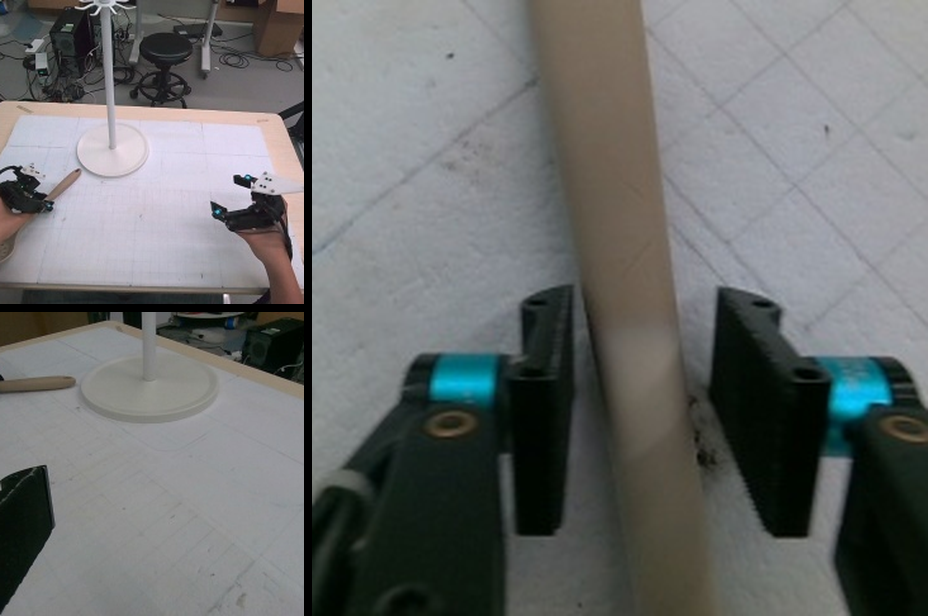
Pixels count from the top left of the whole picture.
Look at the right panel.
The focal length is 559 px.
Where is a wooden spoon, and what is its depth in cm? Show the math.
Position in the image: (626, 296)
Endpoints: (587, 312), (676, 301)
Size in pixels = sqrt((676 - 587)^2 + (312 - 301)^2) = 90 px
Actual size ≈ 1.5 cm
Depth = focal length * actual size / size in pixels = 559 * 1.5 / 90 = 9.3 cm
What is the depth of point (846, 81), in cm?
12.3
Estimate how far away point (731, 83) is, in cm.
12.2
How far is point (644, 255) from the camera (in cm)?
9.1
